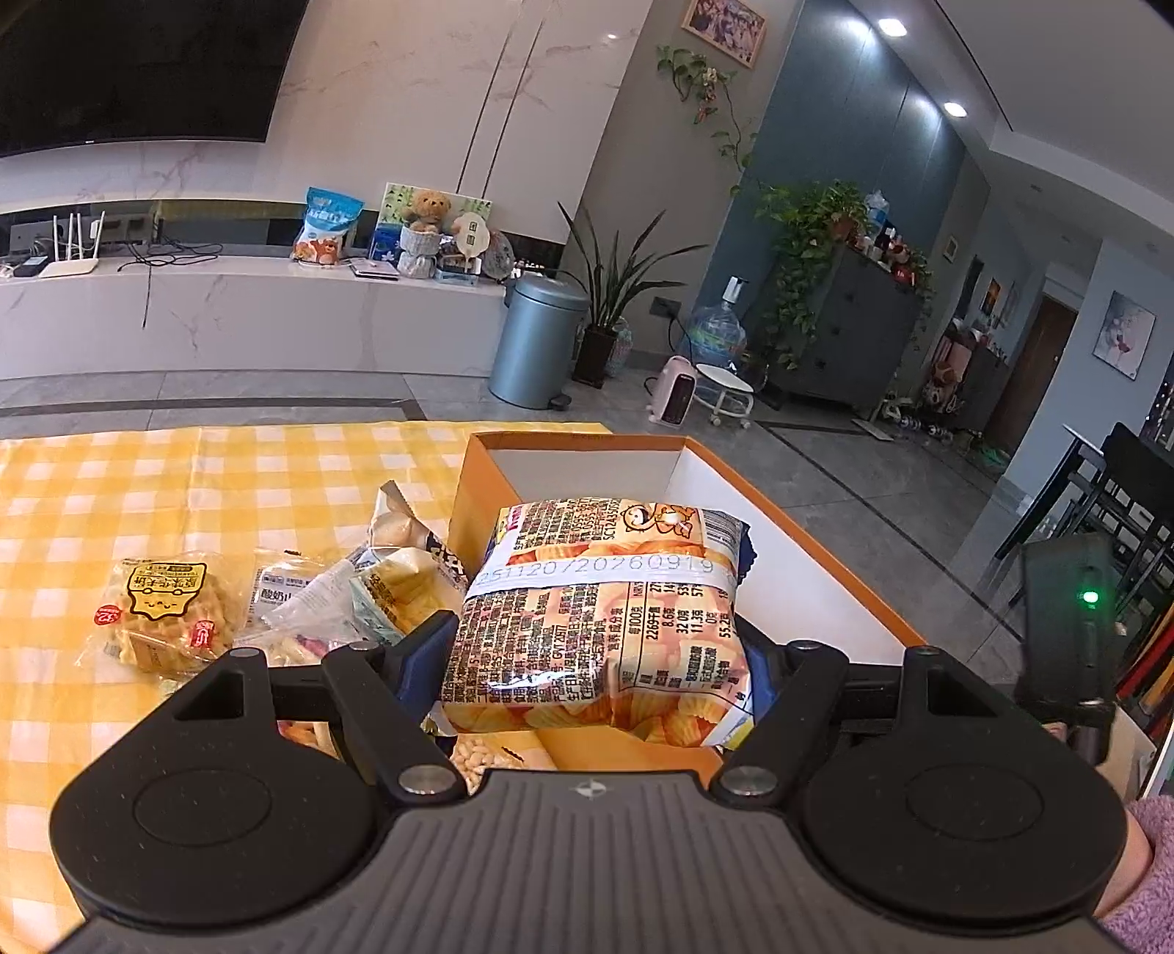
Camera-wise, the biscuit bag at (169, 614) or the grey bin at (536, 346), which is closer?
The biscuit bag, I think.
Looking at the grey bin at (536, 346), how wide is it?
It measures about 22.1 cm.
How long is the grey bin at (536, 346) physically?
My estimate is 40.2 cm.
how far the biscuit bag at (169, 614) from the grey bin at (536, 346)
My estimate is 144.4 cm.
